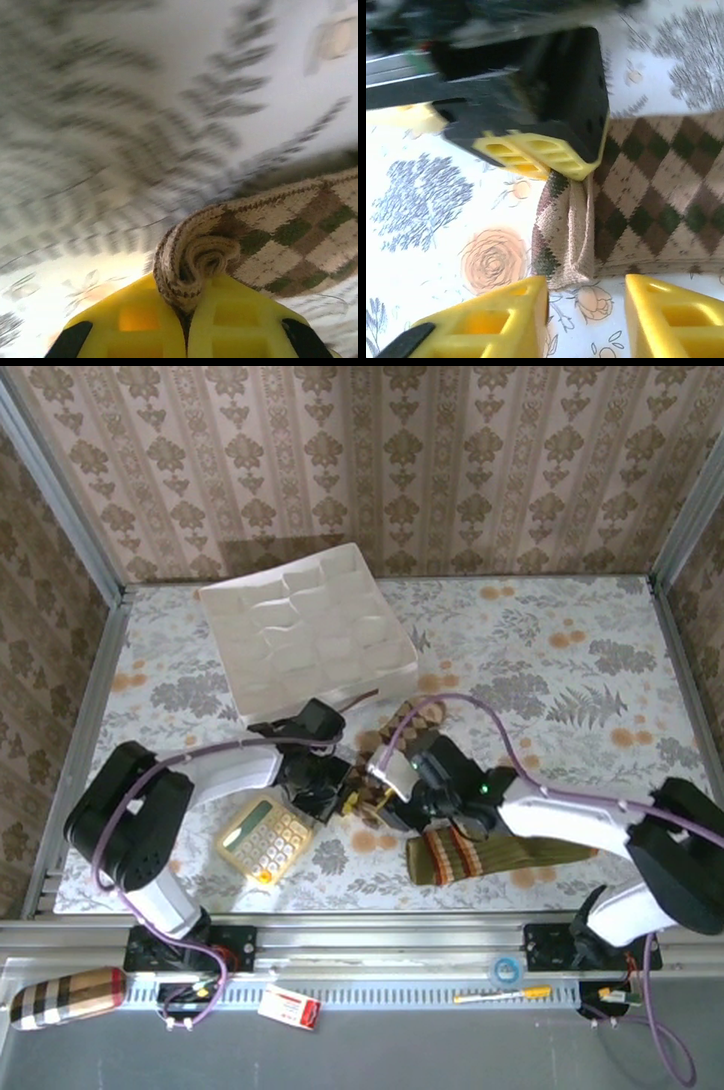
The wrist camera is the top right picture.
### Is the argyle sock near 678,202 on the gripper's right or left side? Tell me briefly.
My answer: right.

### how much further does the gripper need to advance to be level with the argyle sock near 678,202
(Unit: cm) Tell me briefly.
6.2 centimeters from the fingertips.

